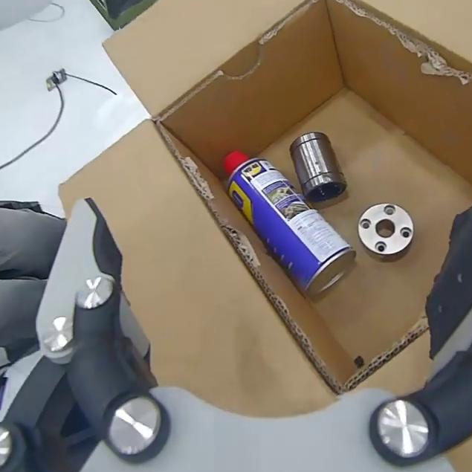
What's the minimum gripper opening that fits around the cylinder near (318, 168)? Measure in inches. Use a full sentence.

Width-wise, the cylinder near (318, 168) comes in at 2 inches.

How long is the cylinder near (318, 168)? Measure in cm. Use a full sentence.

Lengthwise, the cylinder near (318, 168) comes in at around 9 centimetres.

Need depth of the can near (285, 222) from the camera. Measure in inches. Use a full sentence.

The camera is separated from the can near (285, 222) by 14 inches.

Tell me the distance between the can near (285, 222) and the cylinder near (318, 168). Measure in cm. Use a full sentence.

The distance separating the can near (285, 222) and the cylinder near (318, 168) is roughly 8 centimetres.

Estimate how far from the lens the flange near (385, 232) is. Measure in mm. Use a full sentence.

The z-distance from the camera to the flange near (385, 232) is 398 millimetres.

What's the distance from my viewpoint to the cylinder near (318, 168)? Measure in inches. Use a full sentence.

From the lens, the cylinder near (318, 168) is about 16 inches away.

